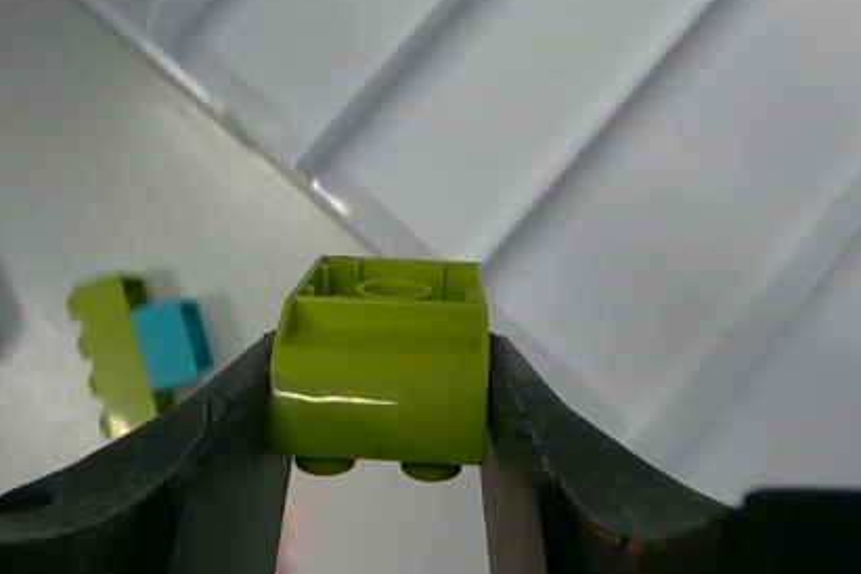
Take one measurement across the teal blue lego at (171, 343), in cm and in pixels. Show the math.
Actual size: about 2.4 cm
Endpoints: (144, 351), (204, 334)
Size in pixels = sqrt((204 - 144)^2 + (351 - 334)^2) = 62 px
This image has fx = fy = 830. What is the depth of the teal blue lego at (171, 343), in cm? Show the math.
Depth = focal length * actual size / size in pixels = 830 * 2.4 / 62 = 32.1 cm
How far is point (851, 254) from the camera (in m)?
0.356
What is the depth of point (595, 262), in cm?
35.1
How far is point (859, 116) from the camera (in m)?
0.358
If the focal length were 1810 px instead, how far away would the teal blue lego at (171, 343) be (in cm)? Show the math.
Depth = focal length * actual size / size in pixels = 1810 * 2.4 / 62 = 70.1 cm
